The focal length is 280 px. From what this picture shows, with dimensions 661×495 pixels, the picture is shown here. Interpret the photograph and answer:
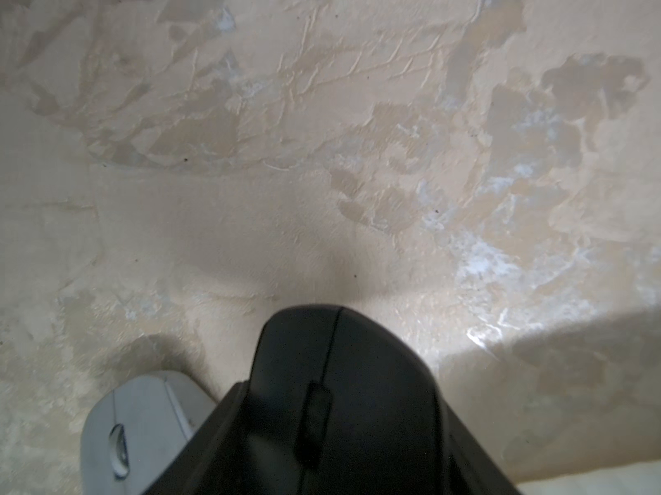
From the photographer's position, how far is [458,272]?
121mm

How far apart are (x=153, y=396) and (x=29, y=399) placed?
8.9 centimetres

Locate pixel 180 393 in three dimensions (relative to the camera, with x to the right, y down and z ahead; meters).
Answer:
(-0.067, 0.062, 0.128)

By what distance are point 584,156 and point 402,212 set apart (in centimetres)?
7.5

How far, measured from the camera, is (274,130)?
0.117m

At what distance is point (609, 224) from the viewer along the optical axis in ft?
0.368

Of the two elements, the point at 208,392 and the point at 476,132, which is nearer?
the point at 476,132

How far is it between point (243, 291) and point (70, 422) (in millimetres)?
121

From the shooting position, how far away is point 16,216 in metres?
0.134

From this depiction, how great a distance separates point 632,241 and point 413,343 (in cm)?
9.9

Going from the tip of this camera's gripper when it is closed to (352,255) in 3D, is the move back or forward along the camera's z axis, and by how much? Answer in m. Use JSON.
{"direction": "forward", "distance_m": 0.027}

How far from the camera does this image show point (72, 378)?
0.483 ft

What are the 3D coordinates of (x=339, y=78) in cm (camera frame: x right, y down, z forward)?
(0.4, -6.5, 11.2)

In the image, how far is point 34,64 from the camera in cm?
12.1

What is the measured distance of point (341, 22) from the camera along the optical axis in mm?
108

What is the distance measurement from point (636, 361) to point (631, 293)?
3.0 cm

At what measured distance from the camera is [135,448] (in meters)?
0.119

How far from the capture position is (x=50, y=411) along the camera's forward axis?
0.152 m

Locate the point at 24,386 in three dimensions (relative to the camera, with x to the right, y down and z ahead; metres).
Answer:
(-0.161, 0.069, 0.151)

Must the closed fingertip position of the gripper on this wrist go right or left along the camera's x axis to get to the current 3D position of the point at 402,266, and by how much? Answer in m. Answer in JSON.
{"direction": "right", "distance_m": 0.029}

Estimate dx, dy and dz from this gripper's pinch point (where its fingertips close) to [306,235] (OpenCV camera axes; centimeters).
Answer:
(-1.3, -5.3, 2.8)

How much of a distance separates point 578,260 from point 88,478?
229mm

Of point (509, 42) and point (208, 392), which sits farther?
point (208, 392)

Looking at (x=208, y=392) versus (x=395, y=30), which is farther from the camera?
(x=208, y=392)

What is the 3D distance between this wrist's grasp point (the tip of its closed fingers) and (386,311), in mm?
44
